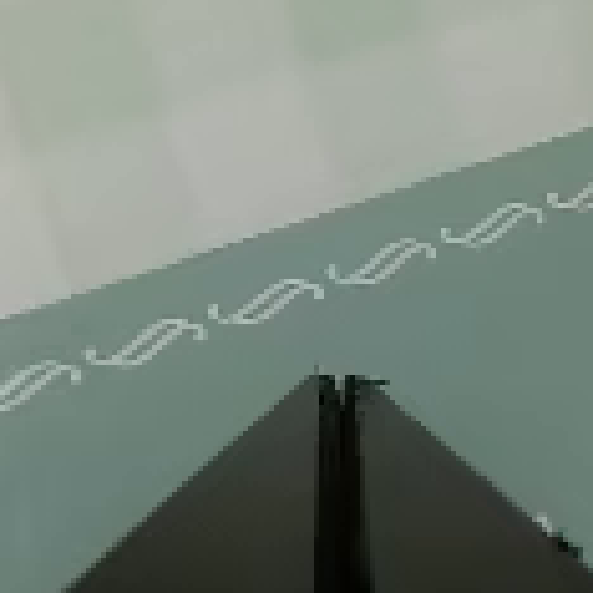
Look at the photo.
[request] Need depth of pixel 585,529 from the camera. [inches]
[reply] It's 14.8 in away.
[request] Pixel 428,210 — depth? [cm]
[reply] Roughly 35.4 cm.
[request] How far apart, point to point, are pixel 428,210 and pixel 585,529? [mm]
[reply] Estimated: 111 mm.
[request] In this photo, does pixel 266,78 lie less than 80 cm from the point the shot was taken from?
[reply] Yes
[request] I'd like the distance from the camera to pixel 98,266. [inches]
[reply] That's 13.2 in.
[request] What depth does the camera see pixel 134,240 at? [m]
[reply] About 0.336 m from the camera.
